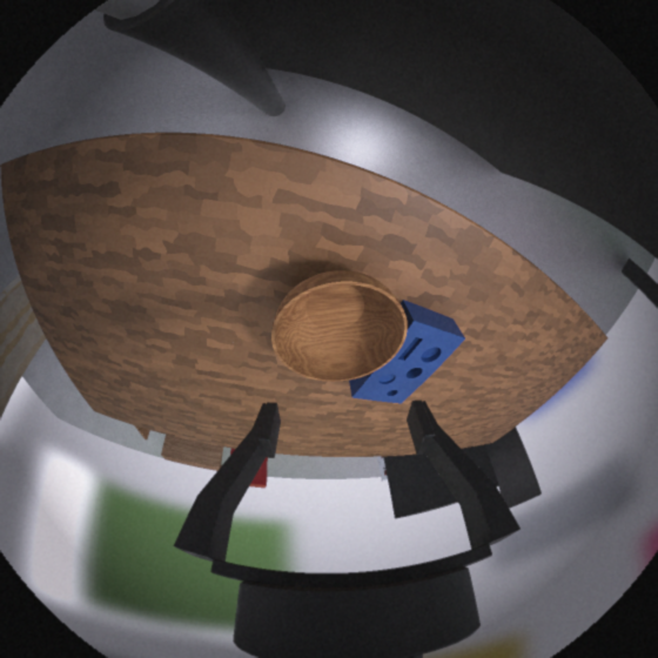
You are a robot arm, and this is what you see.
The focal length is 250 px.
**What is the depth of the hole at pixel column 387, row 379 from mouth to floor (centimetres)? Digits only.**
0.4

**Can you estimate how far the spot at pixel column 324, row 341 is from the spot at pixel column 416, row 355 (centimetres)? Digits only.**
10.8

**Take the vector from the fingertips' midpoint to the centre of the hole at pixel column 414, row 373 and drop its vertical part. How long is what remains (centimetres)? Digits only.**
16.1

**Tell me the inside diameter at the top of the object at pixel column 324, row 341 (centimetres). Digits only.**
12.0

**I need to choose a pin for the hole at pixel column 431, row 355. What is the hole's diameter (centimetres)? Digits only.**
2.7

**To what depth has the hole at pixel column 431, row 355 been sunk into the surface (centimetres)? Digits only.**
0.8

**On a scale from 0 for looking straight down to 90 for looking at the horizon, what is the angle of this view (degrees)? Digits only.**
42

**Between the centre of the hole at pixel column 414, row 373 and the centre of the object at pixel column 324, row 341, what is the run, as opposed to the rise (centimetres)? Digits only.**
12.9

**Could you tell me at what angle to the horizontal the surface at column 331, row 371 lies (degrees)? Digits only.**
84

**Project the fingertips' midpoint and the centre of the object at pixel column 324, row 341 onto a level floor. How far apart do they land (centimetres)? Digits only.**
3.7

